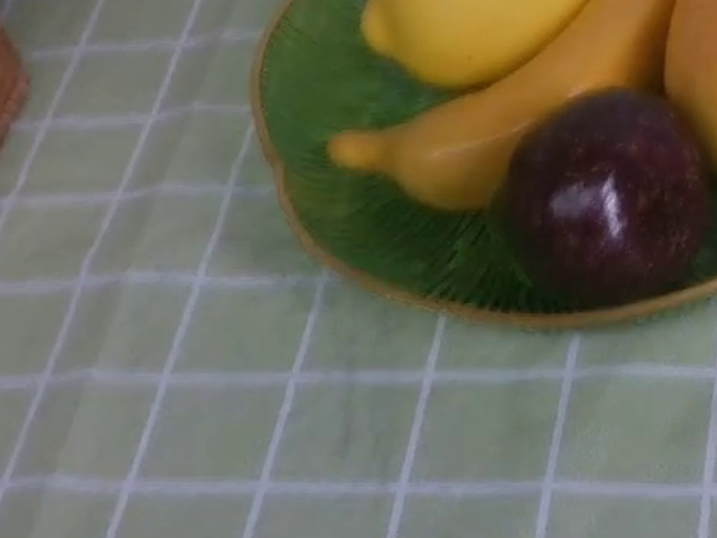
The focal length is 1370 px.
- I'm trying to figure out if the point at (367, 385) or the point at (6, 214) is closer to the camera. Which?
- That's the point at (367, 385).
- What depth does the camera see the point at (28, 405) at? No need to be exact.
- Its depth is about 50cm.
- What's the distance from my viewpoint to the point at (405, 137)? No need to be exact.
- Approximately 46cm.
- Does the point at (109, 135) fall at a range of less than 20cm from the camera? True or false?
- false
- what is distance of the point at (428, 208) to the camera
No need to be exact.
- That's 48cm.
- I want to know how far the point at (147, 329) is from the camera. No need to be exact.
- I'd estimate 50cm.
